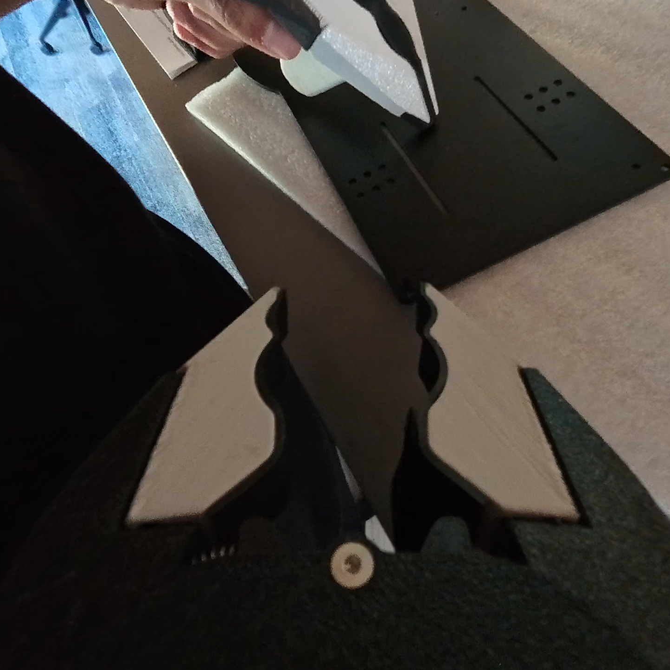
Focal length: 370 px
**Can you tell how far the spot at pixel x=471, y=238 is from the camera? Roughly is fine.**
around 0.16 meters

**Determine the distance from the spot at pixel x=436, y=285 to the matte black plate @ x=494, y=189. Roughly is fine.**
around 0.05 meters

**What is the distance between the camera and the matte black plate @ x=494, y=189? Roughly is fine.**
around 0.16 meters

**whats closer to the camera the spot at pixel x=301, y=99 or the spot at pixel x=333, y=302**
the spot at pixel x=333, y=302

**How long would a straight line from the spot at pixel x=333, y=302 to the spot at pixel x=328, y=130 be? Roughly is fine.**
around 0.10 meters

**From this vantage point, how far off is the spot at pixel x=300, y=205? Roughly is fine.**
around 0.19 meters

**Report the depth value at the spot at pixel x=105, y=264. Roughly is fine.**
around 0.14 meters

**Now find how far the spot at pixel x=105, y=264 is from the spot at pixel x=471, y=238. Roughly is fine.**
around 0.15 meters

